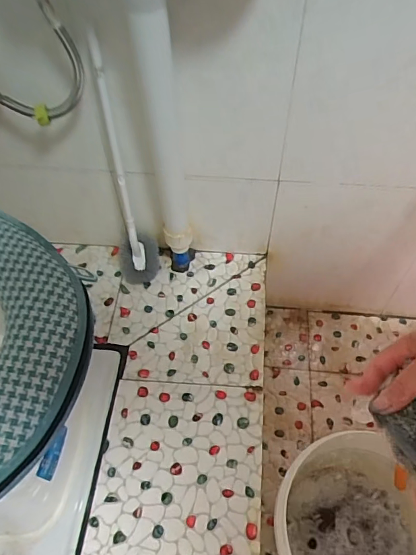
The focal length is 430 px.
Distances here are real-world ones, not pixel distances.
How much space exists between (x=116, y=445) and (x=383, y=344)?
0.660 metres

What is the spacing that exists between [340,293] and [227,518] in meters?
0.568

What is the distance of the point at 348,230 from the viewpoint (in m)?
0.840

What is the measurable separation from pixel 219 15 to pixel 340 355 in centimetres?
77.1

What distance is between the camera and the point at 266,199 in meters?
0.781

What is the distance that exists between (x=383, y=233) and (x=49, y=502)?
0.755 m

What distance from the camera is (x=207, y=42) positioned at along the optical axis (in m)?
0.536

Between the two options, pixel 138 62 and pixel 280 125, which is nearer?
pixel 138 62

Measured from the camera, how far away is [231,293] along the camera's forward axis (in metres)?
0.868

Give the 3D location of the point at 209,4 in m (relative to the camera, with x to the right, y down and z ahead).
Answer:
(0.001, -0.303, 0.476)

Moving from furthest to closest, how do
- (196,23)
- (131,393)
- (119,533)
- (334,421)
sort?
(334,421)
(131,393)
(119,533)
(196,23)

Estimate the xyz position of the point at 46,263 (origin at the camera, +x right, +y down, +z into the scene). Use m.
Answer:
(-0.164, -0.014, 0.437)

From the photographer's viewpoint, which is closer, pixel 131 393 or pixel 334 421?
pixel 131 393

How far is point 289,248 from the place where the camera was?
2.952ft

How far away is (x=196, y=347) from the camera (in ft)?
2.644

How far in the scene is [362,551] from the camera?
72.0 centimetres

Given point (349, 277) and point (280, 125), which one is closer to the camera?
point (280, 125)

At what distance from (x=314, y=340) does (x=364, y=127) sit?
54.6cm

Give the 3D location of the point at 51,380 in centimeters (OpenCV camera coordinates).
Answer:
(-13.5, 8.9, 37.0)

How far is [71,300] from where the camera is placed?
420 mm

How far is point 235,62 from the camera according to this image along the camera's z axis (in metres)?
0.559

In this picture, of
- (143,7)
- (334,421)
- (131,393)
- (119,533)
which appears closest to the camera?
(143,7)

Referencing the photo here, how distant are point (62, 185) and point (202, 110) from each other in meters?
0.310
